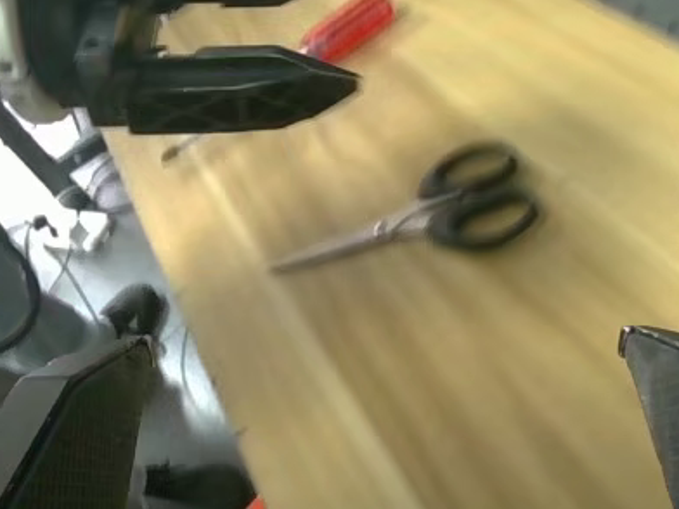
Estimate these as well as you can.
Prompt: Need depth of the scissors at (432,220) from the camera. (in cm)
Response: 32.6cm

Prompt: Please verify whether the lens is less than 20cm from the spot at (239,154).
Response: no

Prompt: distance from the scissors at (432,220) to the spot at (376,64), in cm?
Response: 14.6cm

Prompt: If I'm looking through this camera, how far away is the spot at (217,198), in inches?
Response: 15.9in

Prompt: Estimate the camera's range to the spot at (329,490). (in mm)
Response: 265mm

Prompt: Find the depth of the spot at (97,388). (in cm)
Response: 8.3cm

